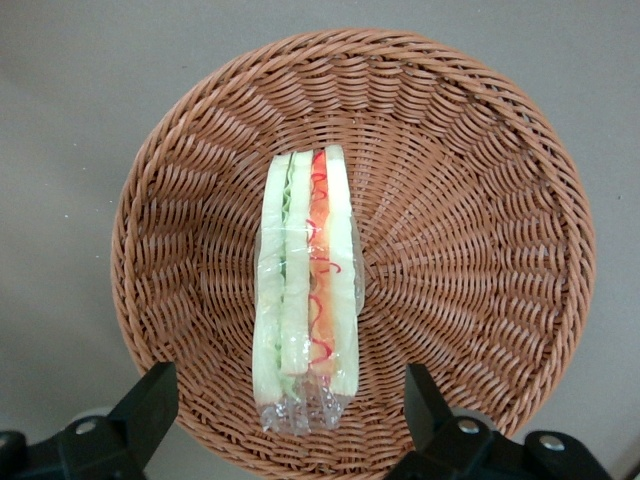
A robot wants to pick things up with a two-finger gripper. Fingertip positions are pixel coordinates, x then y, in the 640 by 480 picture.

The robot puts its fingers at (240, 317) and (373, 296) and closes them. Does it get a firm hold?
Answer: Yes

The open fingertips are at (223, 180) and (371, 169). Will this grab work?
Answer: No

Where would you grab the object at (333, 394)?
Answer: [[236, 309], [375, 302]]

